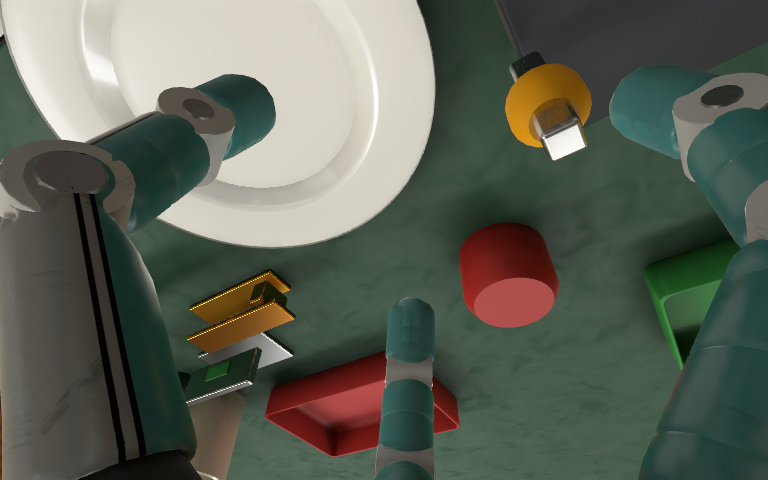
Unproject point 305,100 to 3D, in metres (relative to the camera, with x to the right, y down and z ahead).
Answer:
(-0.047, -0.083, 0.260)

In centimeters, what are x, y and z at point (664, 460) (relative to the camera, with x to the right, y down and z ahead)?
(3.2, 2.5, 5.0)

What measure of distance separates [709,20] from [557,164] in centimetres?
12.8

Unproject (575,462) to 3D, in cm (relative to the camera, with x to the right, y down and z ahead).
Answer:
(27.3, 31.7, 62.4)

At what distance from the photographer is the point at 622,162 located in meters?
0.29

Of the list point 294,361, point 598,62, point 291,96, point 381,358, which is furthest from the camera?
point 294,361

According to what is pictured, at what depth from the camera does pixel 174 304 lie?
0.40 m

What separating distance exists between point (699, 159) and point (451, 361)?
15.75 inches

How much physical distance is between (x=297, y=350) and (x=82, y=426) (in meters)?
0.42

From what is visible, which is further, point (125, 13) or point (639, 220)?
point (639, 220)

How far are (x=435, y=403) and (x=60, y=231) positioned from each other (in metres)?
0.43

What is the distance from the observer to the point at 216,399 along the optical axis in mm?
483

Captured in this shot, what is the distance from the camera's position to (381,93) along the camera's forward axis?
0.24 meters

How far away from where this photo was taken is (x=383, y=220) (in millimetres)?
328

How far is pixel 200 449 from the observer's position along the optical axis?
1.454 feet

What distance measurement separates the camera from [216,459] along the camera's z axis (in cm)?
44.8

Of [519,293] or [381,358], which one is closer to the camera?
[519,293]

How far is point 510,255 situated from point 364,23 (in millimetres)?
173

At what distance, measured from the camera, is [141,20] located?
9.13 inches

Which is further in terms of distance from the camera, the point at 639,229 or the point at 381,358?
the point at 381,358

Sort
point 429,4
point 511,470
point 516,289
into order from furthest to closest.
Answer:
point 511,470 → point 516,289 → point 429,4

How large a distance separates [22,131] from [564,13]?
0.33m

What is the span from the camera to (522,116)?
5.53 inches
